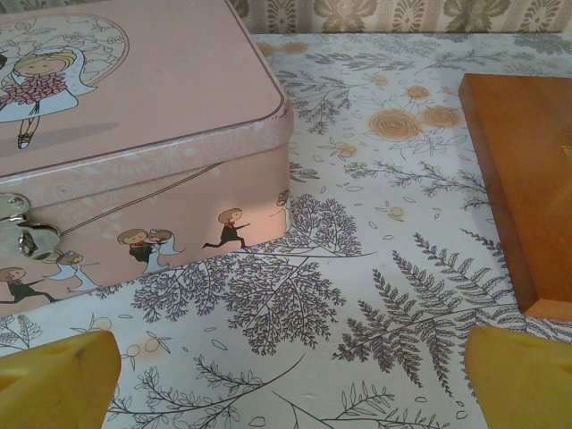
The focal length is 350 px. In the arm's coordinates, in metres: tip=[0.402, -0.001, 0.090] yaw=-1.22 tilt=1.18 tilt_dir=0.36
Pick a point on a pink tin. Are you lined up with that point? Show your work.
Pink tin: pixel (135, 107)
Going straight down, the gripper lands at: (297, 415)
Error right in the picture: about -0.067 m
Error up in the picture: about 0.103 m
Picture right, in the arm's axes = (cos(yaw), sin(yaw)) = (cos(-1.22), sin(-1.22)) = (0.344, -0.939)
Picture up, in the arm's axes = (-sin(yaw), cos(yaw)) = (0.939, 0.344)
Move = error right * picture right + error up * picture up = -0.067 * (0.344, -0.939) + 0.103 * (0.939, 0.344) = (0.074, 0.098) m
Target = tip + move = (0.402, -0.001) + (0.074, 0.098) = (0.476, 0.097) m
Distance to move = sqrt(0.074^2 + 0.098^2) = 0.123 m
Lined up (within 0.02 m)? 0.123 >= 0.02, so no
